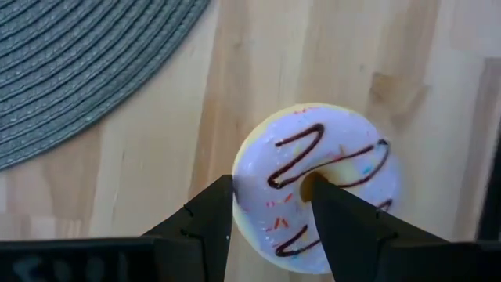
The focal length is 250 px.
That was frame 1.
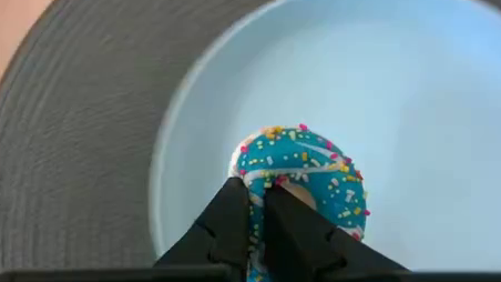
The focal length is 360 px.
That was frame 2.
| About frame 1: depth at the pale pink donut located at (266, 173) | 11 centimetres |
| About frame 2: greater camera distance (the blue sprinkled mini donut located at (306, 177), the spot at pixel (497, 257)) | the spot at pixel (497, 257) |
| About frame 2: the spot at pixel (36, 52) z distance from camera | 17 centimetres |
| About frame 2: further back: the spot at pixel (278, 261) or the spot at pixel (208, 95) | the spot at pixel (208, 95) |
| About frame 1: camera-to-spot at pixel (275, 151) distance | 11 centimetres |
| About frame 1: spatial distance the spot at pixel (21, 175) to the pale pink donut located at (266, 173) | 10 centimetres |
